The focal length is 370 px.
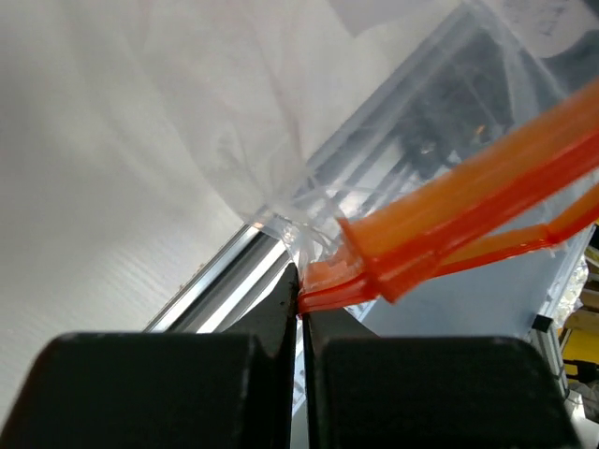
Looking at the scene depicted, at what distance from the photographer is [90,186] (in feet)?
0.634

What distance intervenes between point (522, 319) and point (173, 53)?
648 millimetres

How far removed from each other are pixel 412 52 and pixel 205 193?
0.866ft

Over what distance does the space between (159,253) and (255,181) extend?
99mm

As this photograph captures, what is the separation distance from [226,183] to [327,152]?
0.103 metres

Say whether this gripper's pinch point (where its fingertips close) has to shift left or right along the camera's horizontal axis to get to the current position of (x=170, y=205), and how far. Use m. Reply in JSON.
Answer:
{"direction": "left", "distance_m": 0.077}

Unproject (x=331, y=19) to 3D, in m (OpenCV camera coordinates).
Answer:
(0.025, -0.163, 0.293)

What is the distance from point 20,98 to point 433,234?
19.3 centimetres

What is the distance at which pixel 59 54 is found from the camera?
178 mm

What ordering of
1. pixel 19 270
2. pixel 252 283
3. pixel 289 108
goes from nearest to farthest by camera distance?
pixel 19 270, pixel 252 283, pixel 289 108

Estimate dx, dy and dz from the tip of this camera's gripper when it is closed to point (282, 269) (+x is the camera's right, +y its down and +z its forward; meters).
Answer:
(-0.012, 0.019, 0.130)

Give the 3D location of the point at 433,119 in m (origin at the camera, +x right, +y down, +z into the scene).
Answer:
(0.148, -0.114, 0.404)

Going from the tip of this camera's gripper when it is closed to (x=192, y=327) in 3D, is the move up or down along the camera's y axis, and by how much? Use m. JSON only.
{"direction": "down", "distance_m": 0.053}

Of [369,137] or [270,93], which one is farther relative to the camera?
[369,137]

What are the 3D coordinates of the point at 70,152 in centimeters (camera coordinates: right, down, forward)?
(-11.8, -3.5, 18.6)

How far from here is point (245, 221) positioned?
10.19 inches

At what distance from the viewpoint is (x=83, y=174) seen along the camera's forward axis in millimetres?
191

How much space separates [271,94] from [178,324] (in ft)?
0.594

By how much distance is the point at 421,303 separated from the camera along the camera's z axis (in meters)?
0.404

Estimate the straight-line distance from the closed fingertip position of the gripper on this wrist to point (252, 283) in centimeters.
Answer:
12.4

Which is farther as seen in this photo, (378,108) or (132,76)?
(378,108)

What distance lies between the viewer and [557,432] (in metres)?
0.029

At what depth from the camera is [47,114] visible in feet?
0.584

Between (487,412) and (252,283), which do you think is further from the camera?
(252,283)

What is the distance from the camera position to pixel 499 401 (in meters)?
0.030

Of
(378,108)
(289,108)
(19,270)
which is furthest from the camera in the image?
(378,108)

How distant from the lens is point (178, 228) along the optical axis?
22.6cm
